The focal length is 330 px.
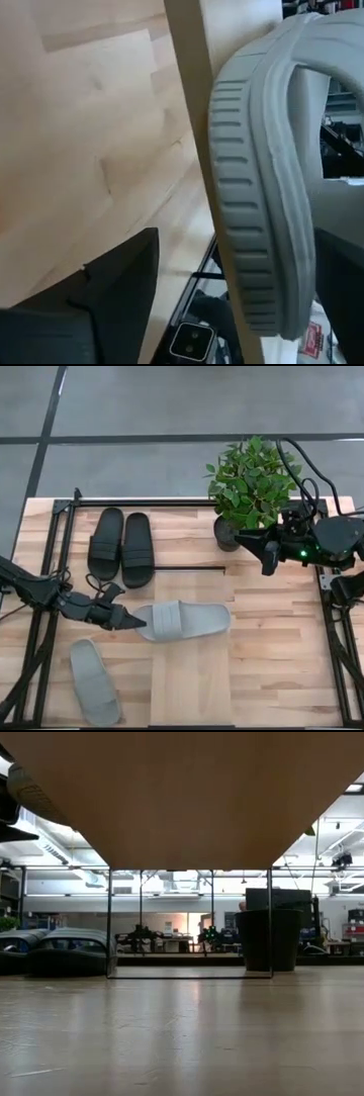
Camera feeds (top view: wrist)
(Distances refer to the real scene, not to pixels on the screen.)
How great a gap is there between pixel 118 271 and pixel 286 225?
0.05m

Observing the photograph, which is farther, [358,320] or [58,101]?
[58,101]

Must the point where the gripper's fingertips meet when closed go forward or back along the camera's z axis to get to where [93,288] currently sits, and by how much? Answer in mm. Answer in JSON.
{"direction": "back", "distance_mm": 42}

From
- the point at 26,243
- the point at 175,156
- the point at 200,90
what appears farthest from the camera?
the point at 175,156

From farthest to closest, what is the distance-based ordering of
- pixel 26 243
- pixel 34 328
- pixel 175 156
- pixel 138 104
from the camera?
pixel 175 156, pixel 138 104, pixel 26 243, pixel 34 328

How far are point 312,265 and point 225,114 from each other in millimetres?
53

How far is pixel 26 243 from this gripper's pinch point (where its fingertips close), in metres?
0.17

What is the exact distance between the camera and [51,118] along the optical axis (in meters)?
0.24

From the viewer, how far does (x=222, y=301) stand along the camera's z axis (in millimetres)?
439

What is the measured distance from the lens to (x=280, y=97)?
0.10m

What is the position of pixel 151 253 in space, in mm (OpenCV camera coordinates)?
(-8, 20, 93)

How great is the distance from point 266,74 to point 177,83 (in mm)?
342

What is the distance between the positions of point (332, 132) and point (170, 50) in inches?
15.22

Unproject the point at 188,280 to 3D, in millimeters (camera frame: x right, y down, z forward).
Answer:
(10, 137, 454)

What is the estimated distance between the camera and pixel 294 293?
3.89 inches

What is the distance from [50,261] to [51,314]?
0.684ft

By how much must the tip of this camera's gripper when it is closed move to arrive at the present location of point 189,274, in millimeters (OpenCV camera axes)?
(-7, 109, 349)

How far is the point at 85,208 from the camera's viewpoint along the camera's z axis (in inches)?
10.69

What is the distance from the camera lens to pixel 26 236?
220mm

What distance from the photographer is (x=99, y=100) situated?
0.29 meters

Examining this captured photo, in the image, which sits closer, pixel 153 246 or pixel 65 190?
pixel 153 246

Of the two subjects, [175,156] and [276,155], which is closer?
[276,155]

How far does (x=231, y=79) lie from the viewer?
0.331 ft

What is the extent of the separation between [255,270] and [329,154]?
602 millimetres

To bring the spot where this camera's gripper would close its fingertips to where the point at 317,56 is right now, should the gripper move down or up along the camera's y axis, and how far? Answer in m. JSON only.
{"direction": "up", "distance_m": 0.060}

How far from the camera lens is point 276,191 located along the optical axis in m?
0.09

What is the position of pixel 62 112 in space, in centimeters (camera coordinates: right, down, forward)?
(-8.8, -5.1, 24.8)
